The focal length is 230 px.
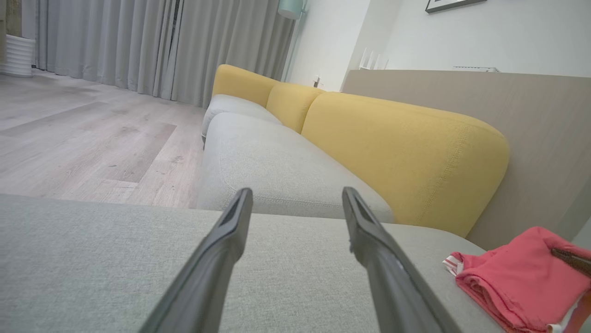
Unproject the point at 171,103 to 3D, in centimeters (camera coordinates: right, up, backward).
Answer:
(-159.9, 94.2, -285.5)

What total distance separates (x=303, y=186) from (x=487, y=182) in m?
0.61

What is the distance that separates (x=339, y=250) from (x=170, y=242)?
0.22 metres

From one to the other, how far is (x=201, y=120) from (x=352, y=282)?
8.546ft

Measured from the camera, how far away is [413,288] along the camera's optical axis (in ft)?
0.21

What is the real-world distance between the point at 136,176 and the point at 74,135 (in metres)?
0.58

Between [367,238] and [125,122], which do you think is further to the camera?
[125,122]

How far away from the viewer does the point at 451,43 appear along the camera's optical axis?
1313 millimetres

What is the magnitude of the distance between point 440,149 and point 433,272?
0.46 metres

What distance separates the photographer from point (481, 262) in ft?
1.17

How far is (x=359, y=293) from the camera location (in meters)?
0.26

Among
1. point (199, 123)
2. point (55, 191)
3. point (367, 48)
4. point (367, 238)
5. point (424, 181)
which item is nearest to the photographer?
point (367, 238)

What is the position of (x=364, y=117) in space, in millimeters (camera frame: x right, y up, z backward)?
(314, 269, -1025)

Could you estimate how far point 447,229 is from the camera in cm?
74.3

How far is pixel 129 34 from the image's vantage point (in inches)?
105.66

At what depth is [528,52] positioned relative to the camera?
95.4cm

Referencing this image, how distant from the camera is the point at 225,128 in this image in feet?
3.26

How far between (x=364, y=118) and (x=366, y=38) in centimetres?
111.4

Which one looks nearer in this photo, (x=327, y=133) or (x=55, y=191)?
(x=55, y=191)

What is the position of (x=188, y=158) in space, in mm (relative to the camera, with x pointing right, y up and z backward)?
(-690, 118, -1438)

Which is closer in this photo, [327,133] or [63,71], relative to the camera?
[327,133]

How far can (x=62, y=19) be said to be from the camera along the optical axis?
7.735 ft

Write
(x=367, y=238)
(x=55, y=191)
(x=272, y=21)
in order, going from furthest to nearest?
(x=272, y=21) → (x=55, y=191) → (x=367, y=238)
